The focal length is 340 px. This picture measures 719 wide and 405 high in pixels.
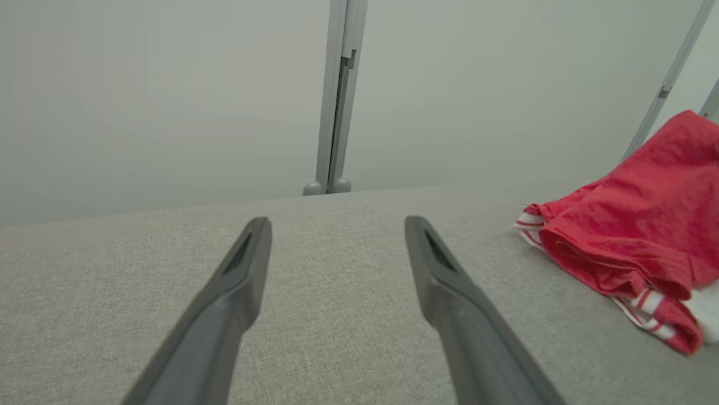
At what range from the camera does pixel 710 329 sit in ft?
0.900

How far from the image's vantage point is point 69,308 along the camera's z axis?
8.37 inches

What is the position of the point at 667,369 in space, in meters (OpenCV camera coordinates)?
(0.221, 0.120, 0.239)

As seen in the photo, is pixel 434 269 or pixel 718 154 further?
pixel 718 154

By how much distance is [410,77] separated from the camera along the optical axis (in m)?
0.686

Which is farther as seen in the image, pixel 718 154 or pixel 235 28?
pixel 235 28

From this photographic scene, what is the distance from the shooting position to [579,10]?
2.531 feet

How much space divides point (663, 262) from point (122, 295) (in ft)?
1.355

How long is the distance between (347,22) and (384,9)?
0.074m

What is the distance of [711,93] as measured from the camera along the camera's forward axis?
3.702 ft

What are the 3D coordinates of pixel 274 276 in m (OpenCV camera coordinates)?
(-0.067, 0.058, 0.263)

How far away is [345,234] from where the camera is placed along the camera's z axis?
0.329 meters

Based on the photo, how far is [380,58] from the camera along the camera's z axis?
0.640 m

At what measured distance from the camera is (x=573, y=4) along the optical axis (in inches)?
29.75

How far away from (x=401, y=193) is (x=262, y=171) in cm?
32.0

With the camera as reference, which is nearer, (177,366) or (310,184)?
(177,366)

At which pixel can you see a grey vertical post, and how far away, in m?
(343, 76), 0.631 m

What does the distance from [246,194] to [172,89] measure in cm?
22.7
